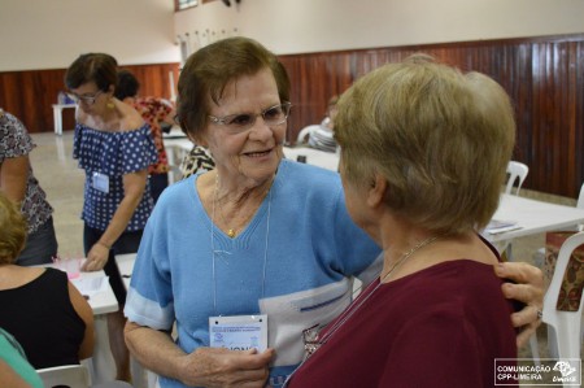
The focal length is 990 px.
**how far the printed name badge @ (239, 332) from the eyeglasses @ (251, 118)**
0.35 metres

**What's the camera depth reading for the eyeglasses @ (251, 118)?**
1.64 metres

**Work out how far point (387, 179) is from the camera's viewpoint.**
1.29 metres

